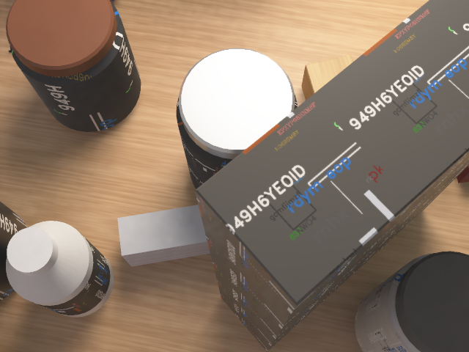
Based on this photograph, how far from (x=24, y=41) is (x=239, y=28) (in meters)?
0.216

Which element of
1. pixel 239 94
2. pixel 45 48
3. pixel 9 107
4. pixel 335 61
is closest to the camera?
pixel 239 94

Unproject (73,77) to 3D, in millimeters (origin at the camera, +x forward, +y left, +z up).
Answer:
(476, 123, 75)

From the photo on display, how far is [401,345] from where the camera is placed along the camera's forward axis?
0.386 meters

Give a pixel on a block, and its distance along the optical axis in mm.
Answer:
[162, 235], 491 mm

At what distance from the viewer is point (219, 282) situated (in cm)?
43.1

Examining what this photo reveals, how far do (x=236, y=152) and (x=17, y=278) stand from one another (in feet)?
0.568

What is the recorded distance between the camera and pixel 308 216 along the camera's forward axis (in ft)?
0.768

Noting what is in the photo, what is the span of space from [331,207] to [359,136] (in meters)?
0.032

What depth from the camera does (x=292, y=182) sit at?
23.8 centimetres

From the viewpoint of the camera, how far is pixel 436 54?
25.6cm

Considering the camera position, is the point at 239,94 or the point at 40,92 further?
the point at 40,92

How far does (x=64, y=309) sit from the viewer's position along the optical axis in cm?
47.0

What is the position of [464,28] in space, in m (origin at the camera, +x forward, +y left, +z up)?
(0.259, -0.096, 0.062)

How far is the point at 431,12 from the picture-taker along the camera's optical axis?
26.2 cm

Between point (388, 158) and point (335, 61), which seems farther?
point (335, 61)

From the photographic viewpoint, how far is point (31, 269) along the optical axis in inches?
15.81

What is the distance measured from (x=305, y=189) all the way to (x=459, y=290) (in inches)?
7.21
